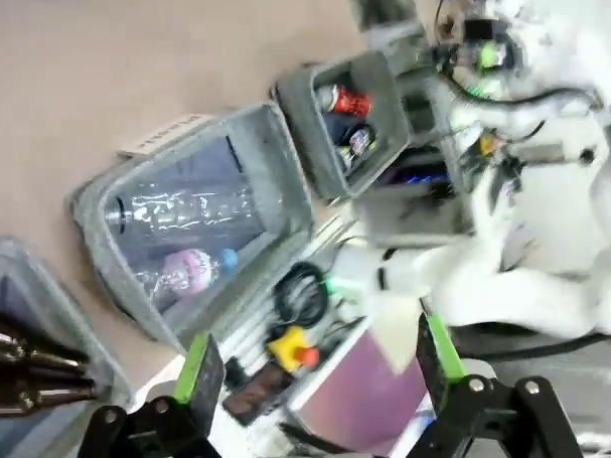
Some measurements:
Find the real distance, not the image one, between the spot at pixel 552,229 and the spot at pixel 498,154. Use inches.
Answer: 63.4 in
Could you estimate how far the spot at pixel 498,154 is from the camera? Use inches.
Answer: 84.7 in
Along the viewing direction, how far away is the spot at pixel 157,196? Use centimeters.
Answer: 43.3 cm
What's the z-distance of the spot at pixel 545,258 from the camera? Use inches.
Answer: 130.5 in
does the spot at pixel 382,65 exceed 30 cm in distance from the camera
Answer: Yes
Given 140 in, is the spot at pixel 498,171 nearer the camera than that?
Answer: Yes
